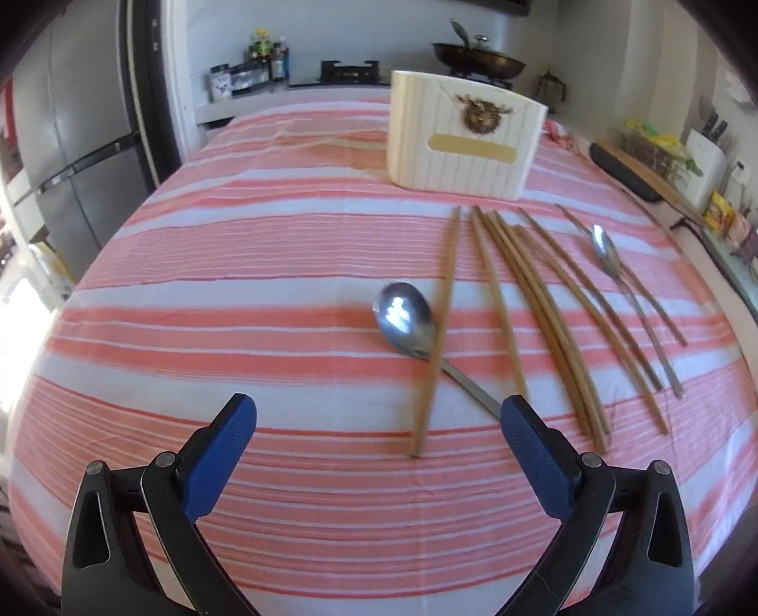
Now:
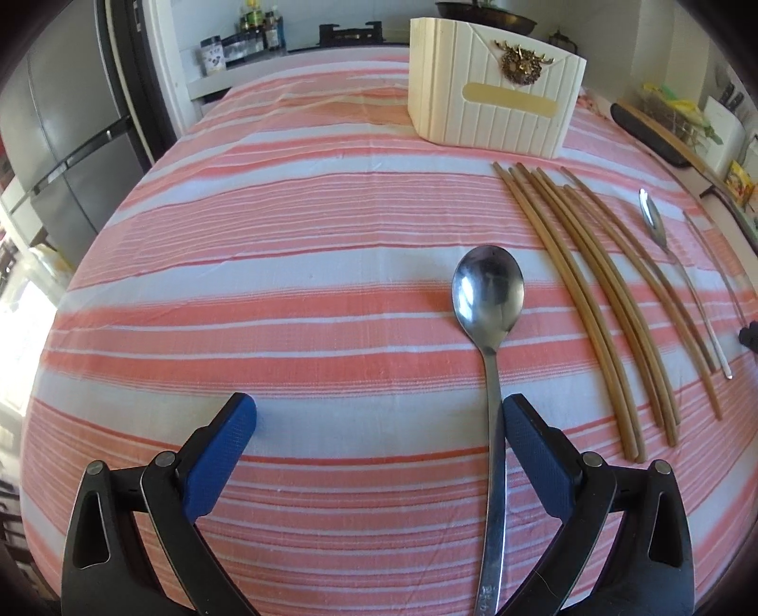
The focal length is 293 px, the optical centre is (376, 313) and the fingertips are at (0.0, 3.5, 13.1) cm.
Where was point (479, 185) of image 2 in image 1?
[434, 226]
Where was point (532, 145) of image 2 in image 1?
[493, 188]
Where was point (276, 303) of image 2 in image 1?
[255, 315]
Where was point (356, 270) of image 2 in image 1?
[319, 294]
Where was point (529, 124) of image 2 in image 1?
[490, 170]
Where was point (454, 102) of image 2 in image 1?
[420, 151]
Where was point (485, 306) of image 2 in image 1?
[417, 326]
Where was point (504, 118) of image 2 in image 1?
[466, 165]
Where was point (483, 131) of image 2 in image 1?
[447, 176]
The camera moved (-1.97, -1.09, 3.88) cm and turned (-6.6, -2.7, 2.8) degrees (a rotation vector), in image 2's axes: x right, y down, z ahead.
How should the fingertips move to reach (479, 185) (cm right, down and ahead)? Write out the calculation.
Match in image 1: (434, 226)
Lens distortion: too large to triangulate
Depth by eye ≈ 19.5 cm
Right of the camera ≈ 7.7 cm
Down from the camera ≈ -9.6 cm
Offset = (right, down, depth) - fingertips = (7.7, -9.6, 19.5) - (0.0, 3.5, 13.1) = (7.7, -13.1, 6.4) cm
If I closed now, would that point be between the fingertips? no
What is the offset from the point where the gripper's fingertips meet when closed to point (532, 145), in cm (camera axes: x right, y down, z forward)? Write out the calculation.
Match in image 1: (493, 188)
Lens distortion: too large to triangulate
Depth by eye ≈ 22.3 cm
Right of the camera ≈ 15.4 cm
Down from the camera ≈ -16.6 cm
Offset = (right, down, depth) - fingertips = (15.4, -16.6, 22.3) - (0.0, 3.5, 13.1) = (15.4, -20.1, 9.2) cm
If I closed now, would that point be between the fingertips? no
